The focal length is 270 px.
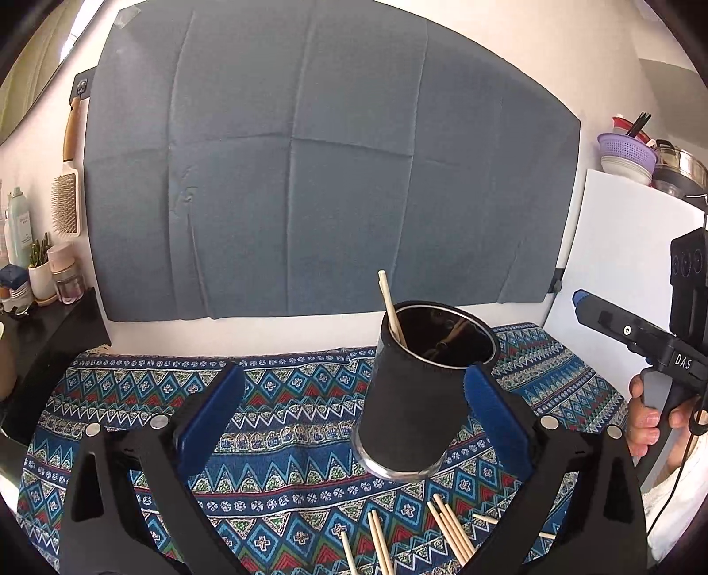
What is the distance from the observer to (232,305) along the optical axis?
1.494 feet

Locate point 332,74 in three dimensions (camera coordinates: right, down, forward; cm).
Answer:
(-3.2, -33.8, 33.3)

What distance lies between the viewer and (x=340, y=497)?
0.700 feet

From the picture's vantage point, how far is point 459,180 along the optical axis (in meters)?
0.48

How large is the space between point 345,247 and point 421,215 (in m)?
0.16

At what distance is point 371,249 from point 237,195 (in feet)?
0.82

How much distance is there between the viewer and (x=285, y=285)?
18.53 inches

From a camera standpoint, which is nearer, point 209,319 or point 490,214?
point 209,319

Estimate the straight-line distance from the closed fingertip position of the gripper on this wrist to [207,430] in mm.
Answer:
77

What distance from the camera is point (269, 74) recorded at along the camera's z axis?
306mm

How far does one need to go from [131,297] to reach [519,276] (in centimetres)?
92.0

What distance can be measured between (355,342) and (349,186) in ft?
1.03

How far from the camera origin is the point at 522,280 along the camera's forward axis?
67.1 centimetres

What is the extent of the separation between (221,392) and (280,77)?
43.2cm

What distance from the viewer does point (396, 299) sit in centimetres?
55.7

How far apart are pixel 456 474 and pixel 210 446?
0.29 m

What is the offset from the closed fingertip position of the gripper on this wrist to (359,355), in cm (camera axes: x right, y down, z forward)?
(1.0, 7.0, 28.6)

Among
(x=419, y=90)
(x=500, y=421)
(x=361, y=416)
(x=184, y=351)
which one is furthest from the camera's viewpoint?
(x=184, y=351)

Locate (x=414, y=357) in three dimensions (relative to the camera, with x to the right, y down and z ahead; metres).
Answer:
(0.044, 0.049, 0.188)

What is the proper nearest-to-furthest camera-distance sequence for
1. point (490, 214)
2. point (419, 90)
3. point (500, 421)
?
point (500, 421), point (419, 90), point (490, 214)

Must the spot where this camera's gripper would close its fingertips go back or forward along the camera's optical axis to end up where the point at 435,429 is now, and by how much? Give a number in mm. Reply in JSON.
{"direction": "forward", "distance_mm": 78}

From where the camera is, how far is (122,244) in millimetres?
340

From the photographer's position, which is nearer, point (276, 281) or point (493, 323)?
point (276, 281)

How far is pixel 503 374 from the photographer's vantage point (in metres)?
0.42

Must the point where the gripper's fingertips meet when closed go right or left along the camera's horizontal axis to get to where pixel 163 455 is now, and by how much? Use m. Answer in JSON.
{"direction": "left", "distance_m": 0.051}

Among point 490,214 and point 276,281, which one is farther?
point 490,214

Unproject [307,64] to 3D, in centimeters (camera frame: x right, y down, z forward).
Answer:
(-7.0, -34.9, 31.5)
